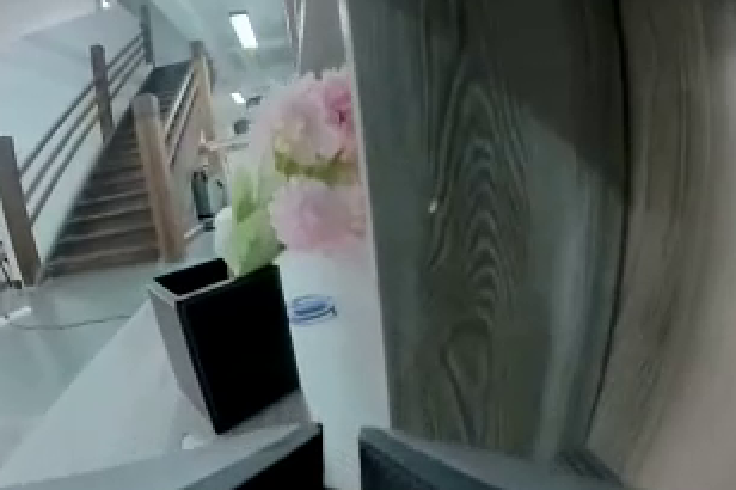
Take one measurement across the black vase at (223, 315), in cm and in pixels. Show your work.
True size ≈ 14.0 cm
Endpoints: (206, 262), (256, 412)
Apparent size = sqrt((256 - 206)^2 + (412 - 262)^2) = 158 px
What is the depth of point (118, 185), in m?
3.290
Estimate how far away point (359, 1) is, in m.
0.116
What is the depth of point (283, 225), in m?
0.204
